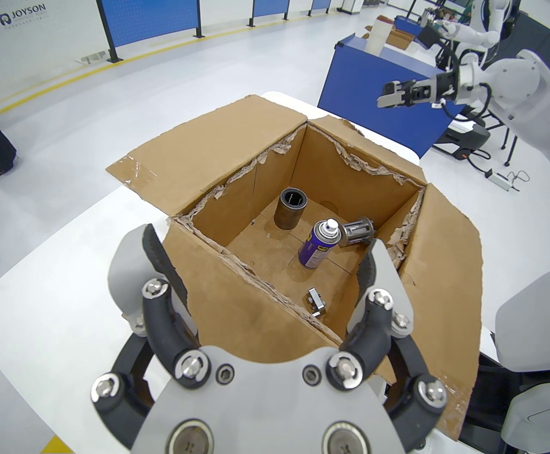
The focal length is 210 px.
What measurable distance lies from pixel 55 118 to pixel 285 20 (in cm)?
519.7

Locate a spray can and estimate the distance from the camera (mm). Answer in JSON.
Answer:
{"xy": [318, 244], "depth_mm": 314}

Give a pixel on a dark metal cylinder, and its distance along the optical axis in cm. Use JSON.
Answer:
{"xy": [292, 208], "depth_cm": 35.8}

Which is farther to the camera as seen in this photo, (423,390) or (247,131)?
(247,131)

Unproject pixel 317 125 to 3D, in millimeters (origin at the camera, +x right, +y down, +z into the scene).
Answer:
(91, -190, 363)

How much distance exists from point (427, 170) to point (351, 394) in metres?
2.470

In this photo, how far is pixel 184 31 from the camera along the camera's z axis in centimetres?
284.1

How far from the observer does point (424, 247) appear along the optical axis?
0.242 metres

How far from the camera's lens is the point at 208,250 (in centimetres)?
19.8

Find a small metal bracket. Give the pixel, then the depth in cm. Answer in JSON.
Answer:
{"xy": [316, 300], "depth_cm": 32.5}

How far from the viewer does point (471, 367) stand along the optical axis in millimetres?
187

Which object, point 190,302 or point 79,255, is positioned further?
point 79,255

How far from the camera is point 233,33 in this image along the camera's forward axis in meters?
3.316

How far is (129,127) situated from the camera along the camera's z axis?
1.574 m

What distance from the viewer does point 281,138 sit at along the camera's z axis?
318 millimetres

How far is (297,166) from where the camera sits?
0.440 m

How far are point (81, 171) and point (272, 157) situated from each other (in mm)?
1562

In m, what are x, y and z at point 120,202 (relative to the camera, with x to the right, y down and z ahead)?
(-0.293, -0.059, 0.401)

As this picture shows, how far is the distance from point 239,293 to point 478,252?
0.340m

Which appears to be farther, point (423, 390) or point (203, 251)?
point (203, 251)
